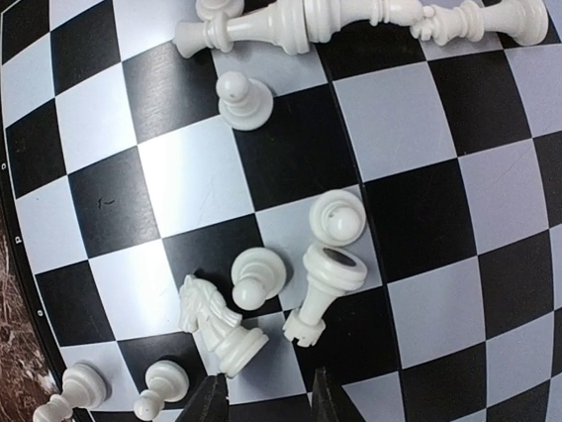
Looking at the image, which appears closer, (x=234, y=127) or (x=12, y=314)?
(x=234, y=127)

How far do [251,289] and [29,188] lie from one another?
0.099 metres

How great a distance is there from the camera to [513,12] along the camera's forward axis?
0.251ft

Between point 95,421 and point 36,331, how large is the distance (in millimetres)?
47

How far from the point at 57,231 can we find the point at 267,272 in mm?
81

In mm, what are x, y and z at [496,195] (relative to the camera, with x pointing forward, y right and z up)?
(94, 69, 5)

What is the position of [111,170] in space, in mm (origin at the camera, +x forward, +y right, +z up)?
(103, -57, 14)

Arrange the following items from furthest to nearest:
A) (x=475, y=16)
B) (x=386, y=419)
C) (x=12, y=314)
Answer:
1. (x=12, y=314)
2. (x=386, y=419)
3. (x=475, y=16)

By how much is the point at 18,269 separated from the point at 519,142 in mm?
194

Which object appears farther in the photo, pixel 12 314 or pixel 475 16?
pixel 12 314

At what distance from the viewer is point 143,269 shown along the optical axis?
0.342 feet

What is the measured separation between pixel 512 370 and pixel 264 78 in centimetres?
13.5

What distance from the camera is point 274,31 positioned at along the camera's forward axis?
0.083 meters

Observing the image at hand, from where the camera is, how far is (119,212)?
10.4cm

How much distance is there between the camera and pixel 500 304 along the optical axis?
96mm

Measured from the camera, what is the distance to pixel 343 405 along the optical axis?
0.245 ft

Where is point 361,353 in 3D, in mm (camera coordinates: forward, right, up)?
(101, 26, -45)

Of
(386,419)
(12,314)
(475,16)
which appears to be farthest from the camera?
(12,314)

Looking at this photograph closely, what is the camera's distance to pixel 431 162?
0.095 meters

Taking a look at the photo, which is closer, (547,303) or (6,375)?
(547,303)

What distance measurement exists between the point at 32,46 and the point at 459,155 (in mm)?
168

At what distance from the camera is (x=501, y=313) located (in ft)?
0.315

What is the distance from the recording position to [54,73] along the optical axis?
4.07 inches
